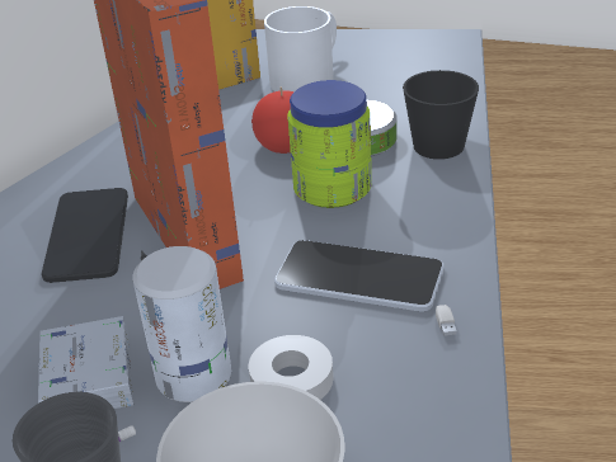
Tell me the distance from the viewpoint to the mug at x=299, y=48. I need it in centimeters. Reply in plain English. Close to 117.8cm.
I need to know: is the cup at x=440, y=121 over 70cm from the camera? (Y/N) Y
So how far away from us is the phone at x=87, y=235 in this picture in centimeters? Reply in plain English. It's about 97.5cm away.
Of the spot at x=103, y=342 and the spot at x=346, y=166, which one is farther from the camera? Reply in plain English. The spot at x=346, y=166 sits farther back.
